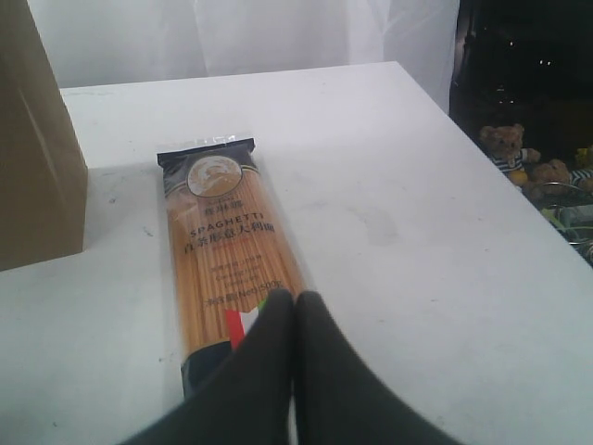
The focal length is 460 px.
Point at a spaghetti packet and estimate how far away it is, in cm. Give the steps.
Pixel: (232, 254)
Edge pixels: (174, 272), (294, 258)
Apparent size = sqrt((294 - 174)**2 + (272 - 258)**2) = 121 px
Real size ~ 8.9 cm
Depth = focal length * real size / apparent size = 460 * 8.9 / 121 = 33.8 cm
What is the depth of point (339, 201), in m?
0.429
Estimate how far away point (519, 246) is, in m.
0.371
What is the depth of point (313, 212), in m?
0.417
